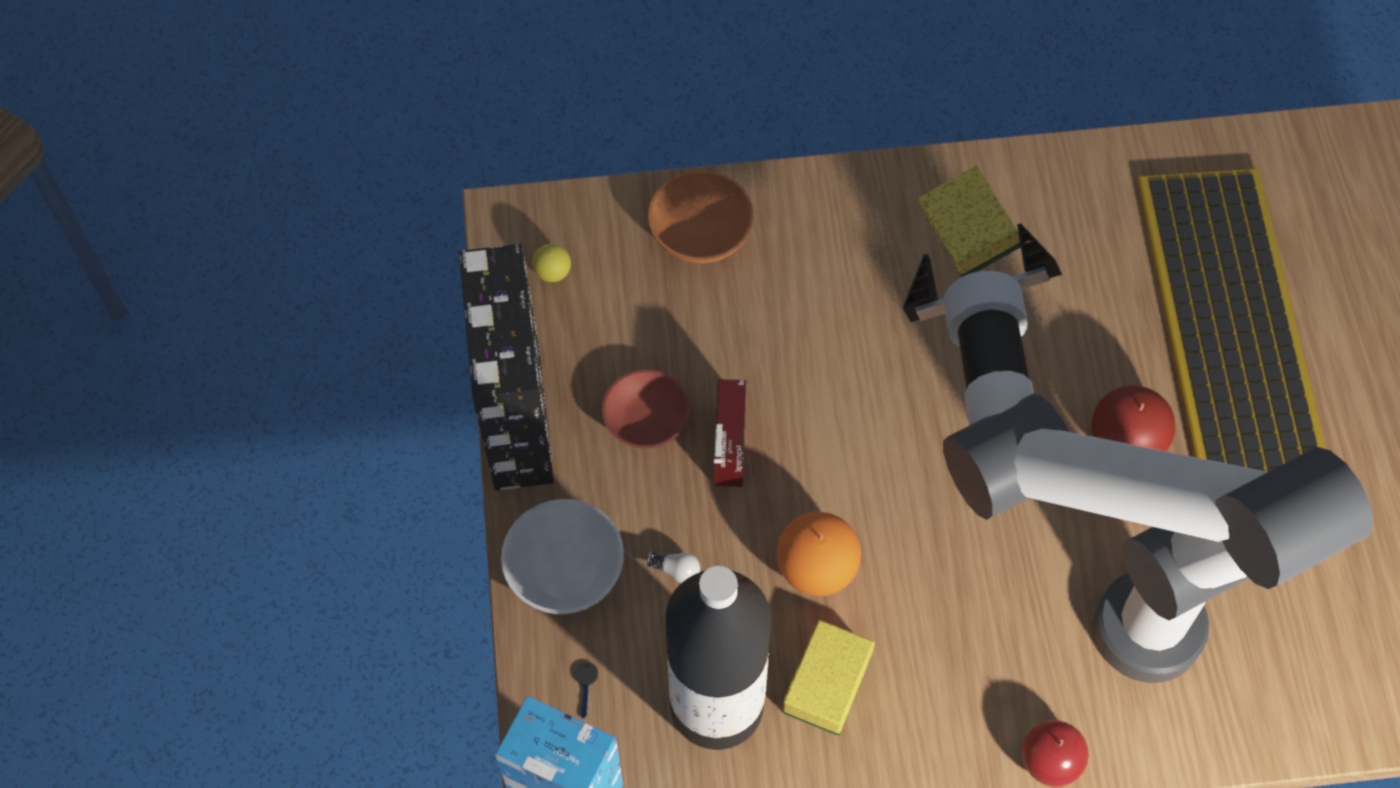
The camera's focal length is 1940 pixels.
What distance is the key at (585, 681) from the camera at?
1.83m
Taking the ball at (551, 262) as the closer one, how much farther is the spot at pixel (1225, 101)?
1.20m
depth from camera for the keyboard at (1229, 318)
1.99m
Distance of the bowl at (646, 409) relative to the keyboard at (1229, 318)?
0.60m
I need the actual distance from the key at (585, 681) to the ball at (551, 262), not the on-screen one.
0.44m
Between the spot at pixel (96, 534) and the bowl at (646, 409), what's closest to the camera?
the bowl at (646, 409)
